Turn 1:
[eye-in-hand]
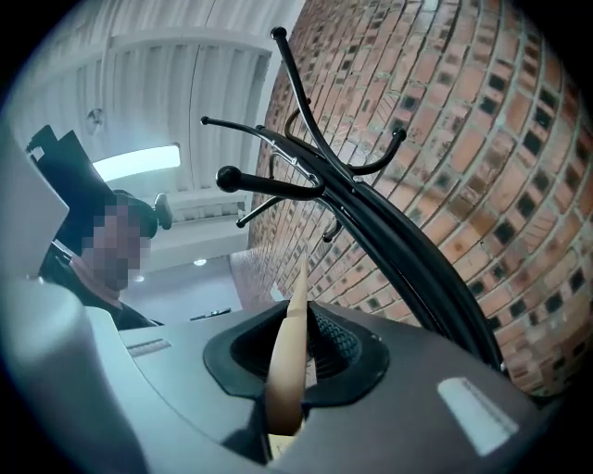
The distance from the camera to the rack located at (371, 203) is 123 mm.
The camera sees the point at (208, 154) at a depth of 1159 mm.
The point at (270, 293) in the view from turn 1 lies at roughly 1427 mm from the camera.
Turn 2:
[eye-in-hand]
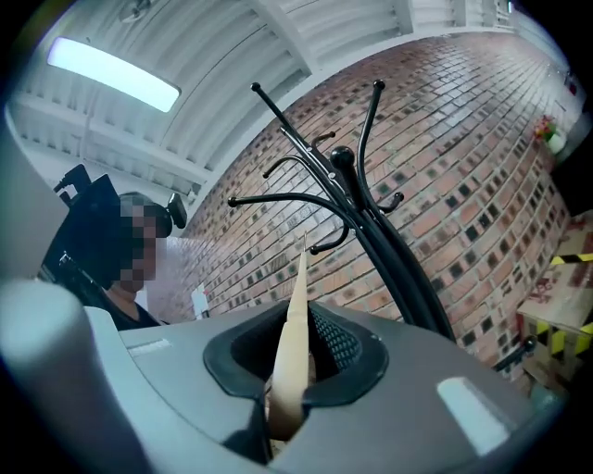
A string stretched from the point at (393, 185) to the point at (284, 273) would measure 540 mm.
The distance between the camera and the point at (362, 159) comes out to 200 mm.
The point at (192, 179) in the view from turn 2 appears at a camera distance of 1201 mm.
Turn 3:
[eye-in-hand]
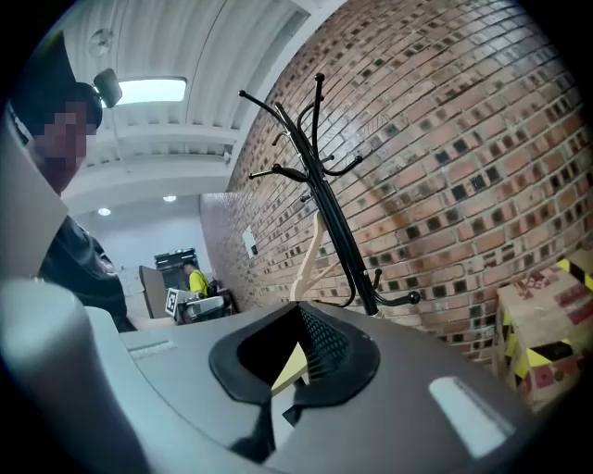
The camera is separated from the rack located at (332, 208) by 311 mm.
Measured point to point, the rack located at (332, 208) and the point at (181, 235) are 5011 mm apart.
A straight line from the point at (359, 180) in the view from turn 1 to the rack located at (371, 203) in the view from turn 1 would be 26 mm long.
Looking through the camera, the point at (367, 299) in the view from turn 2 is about 399 mm away.
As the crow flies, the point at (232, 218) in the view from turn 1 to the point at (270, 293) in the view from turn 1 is 1159 mm.
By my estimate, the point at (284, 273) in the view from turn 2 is 576 mm from the camera.
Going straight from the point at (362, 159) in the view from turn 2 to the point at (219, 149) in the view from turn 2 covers 1607 mm.
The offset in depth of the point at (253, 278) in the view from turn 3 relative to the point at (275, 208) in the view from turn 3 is 625 mm.
